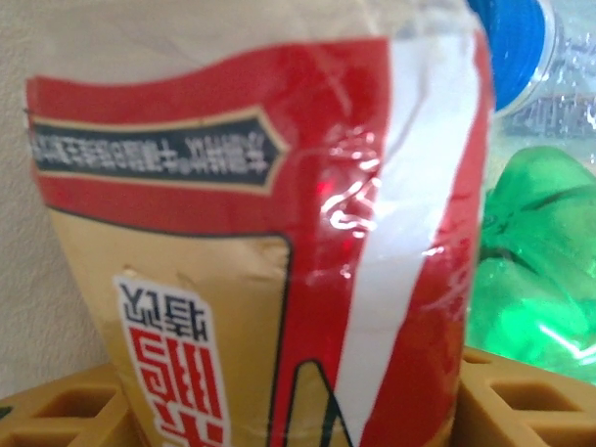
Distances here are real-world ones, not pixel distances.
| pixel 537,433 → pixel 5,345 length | 10 cm. |
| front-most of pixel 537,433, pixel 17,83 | Pixel 537,433. |
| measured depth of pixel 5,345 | 8 cm. |
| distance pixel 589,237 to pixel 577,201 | 1 cm. |
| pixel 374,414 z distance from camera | 6 cm. |
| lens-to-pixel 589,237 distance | 9 cm. |
